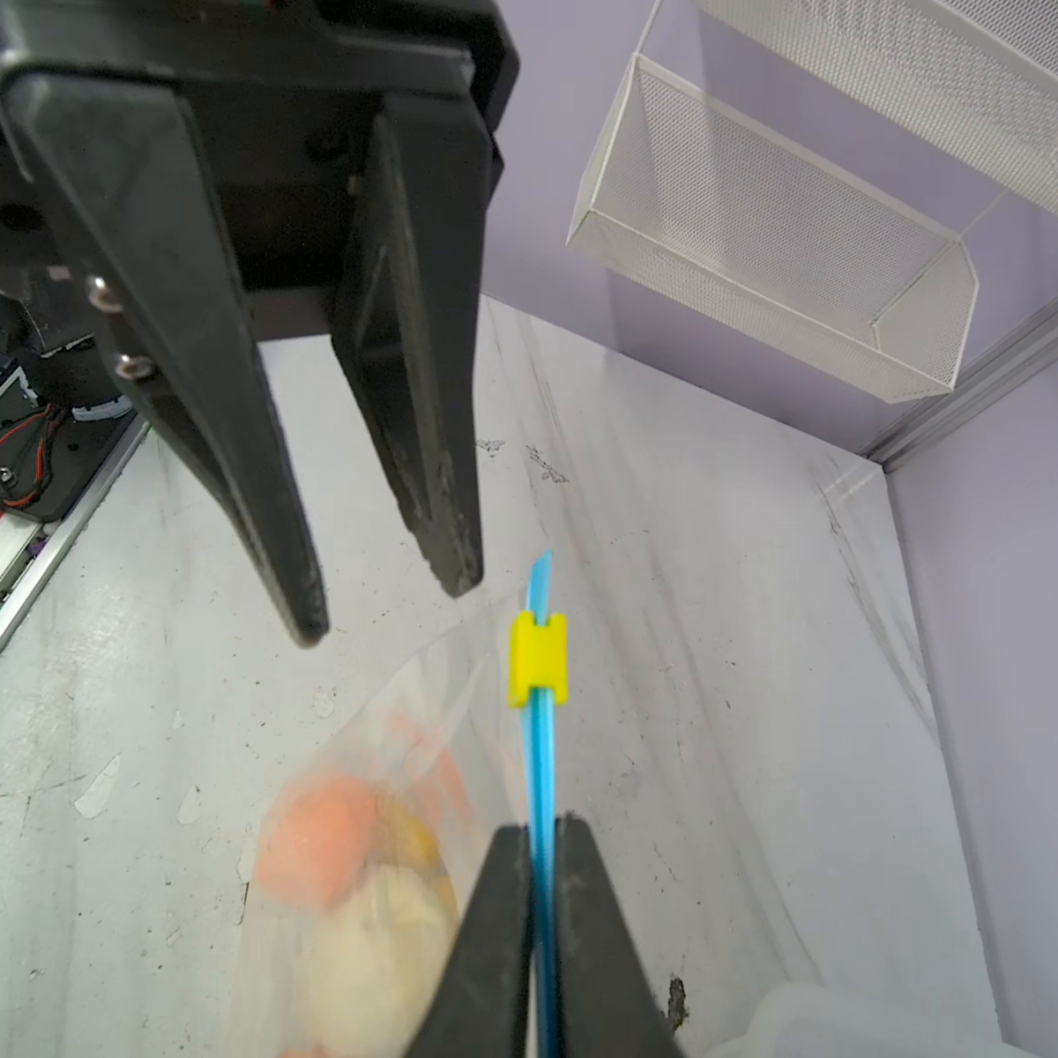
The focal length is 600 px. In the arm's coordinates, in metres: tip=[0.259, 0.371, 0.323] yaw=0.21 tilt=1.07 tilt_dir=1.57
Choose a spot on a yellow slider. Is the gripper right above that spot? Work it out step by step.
Yellow slider: at (535, 659)
Going straight down, the gripper lands at: (330, 898)
Gap right in the picture: about -0.004 m
Gap up in the picture: about 0.024 m
Picture right, in the arm's axes = (cos(yaw), sin(yaw)) = (cos(0.21), sin(0.21)) = (0.978, 0.208)
Picture up, in the arm's axes = (-sin(yaw), cos(yaw)) = (-0.208, 0.978)
Move = gap right * picture right + gap up * picture up = -0.004 * (0.978, 0.208) + 0.024 * (-0.208, 0.978) = (-0.009, 0.023) m
Goal = tip + move = (0.259, 0.371) + (-0.009, 0.023) = (0.250, 0.394) m
Length of the move = sqrt((-0.009)^2 + 0.023^2) = 0.025 m
Lined up (within 0.02 m)? 0.025 >= 0.02, so no
